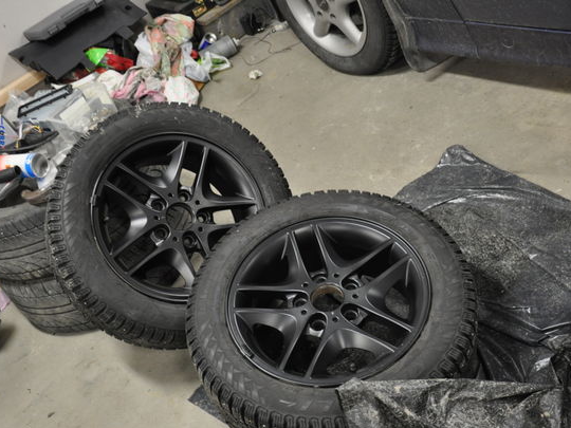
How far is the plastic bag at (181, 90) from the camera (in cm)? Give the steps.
Opposite edges: (163, 92), (199, 93)
Real span ≈ 15.0 cm
Apparent span = √((199 - 163)² + (93 - 92)²) = 36 px
Focal length ≈ 840 px
Depth = focal length · real span / apparent span = 840 · 15.0 / 36 = 350.0 cm
